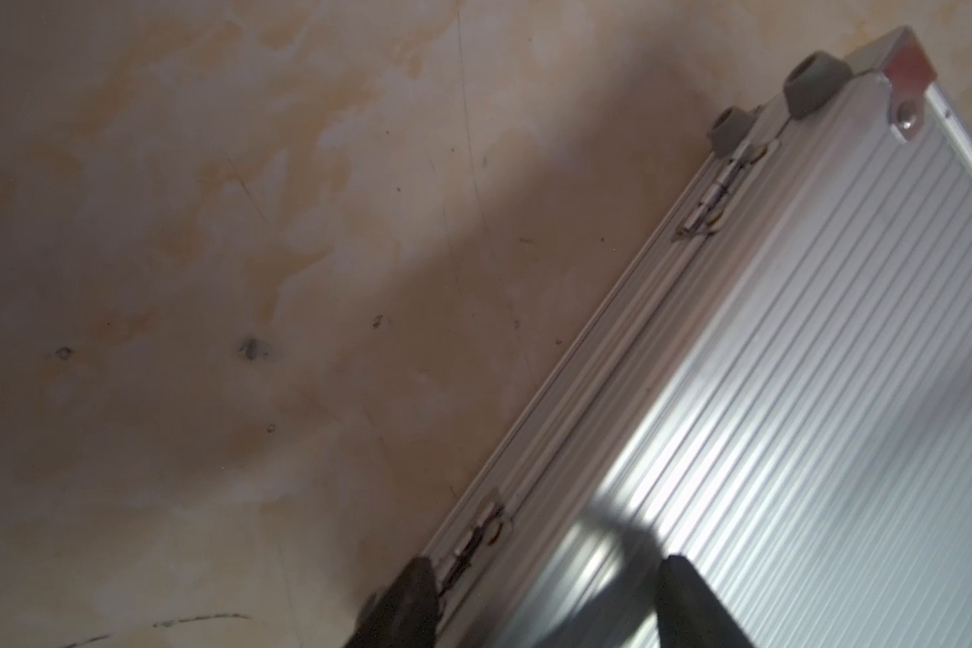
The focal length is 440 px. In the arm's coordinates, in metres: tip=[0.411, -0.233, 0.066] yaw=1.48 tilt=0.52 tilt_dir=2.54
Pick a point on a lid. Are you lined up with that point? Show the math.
Lid: pixel (864, 420)
Going straight down, the gripper lands at: (539, 581)
Error right in the image ≈ 0.077 m
Error up in the image ≈ 0.030 m
Image right, in the arm's axes = (cos(yaw), sin(yaw)) = (cos(1.48), sin(1.48)) = (0.091, 0.996)
Image up, in the arm's axes = (-sin(yaw), cos(yaw)) = (-0.996, 0.091)
Move = error right × image right + error up × image up = 0.077 × (0.091, 0.996) + 0.030 × (-0.996, 0.091) = (-0.023, 0.079) m
New position = tip + move = (0.411, -0.233) + (-0.023, 0.079) = (0.388, -0.154) m
Distance to move = √((-0.023)² + 0.079²) = 0.082 m
Lined up (within 0.02 m)? 0.082 ≥ 0.02, so no
